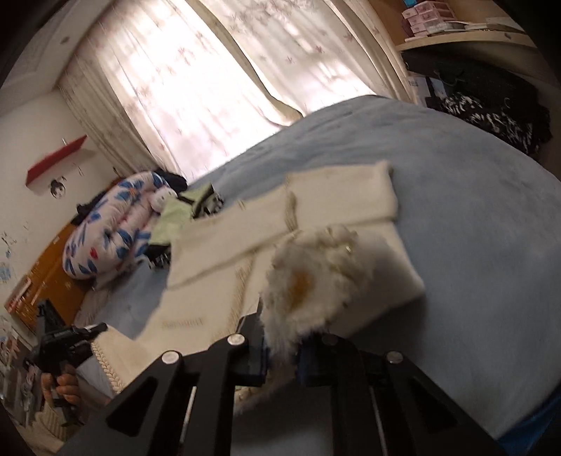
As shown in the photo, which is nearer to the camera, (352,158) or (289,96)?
(352,158)

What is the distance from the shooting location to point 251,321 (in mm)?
91

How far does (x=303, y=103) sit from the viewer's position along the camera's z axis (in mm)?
1124

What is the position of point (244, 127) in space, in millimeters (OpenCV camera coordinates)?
(-243, -752, 1247)

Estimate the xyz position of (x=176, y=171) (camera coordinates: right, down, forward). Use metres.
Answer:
(-0.780, -0.523, 1.397)

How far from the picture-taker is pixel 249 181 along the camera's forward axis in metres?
0.758

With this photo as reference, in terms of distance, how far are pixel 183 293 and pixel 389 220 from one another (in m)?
0.426

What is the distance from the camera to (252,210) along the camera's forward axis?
0.546 metres

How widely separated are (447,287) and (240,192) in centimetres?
69.5

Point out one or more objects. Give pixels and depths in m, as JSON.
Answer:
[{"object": "rolled flowered quilt", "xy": [112, 225], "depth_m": 0.775}]

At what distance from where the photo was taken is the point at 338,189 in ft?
1.348

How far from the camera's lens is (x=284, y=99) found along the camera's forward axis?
109.9 centimetres

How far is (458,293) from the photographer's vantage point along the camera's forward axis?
0.151m

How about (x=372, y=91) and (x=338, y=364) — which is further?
(x=372, y=91)

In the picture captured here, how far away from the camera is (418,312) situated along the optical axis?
167 mm

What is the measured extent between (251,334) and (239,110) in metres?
1.425

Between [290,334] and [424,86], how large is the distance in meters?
1.307

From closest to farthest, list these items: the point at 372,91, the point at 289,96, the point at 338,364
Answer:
the point at 338,364 → the point at 372,91 → the point at 289,96
